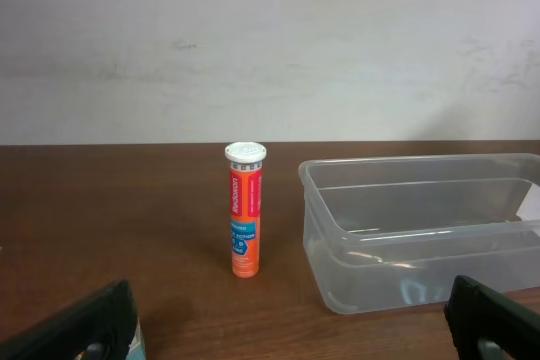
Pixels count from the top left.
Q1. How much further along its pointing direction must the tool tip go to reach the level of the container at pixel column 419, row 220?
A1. About 28 centimetres

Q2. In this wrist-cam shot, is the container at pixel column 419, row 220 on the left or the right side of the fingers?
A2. Right

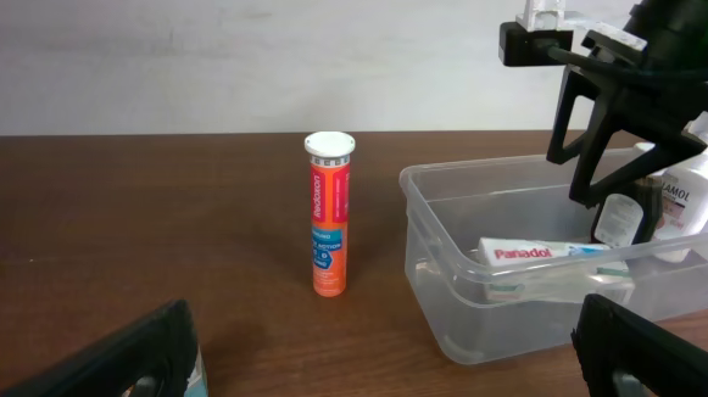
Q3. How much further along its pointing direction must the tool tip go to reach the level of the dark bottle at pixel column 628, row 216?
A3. About 24 centimetres

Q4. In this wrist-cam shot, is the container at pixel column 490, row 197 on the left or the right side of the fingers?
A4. Right

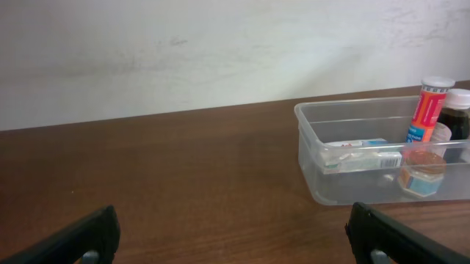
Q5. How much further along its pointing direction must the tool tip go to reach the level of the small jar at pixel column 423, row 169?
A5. About 16 centimetres

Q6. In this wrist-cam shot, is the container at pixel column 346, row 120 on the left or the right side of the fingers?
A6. Right

